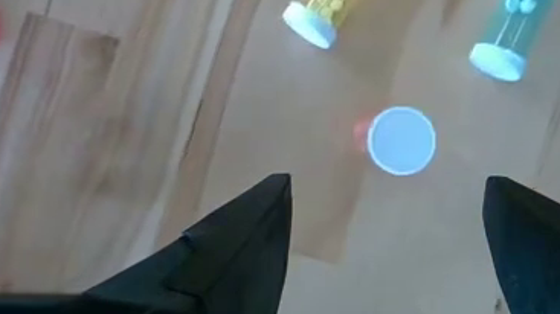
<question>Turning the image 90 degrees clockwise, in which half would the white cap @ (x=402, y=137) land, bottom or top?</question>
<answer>bottom</answer>
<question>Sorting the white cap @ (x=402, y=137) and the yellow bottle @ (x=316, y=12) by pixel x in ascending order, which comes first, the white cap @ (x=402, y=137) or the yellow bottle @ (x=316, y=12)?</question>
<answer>the yellow bottle</answer>
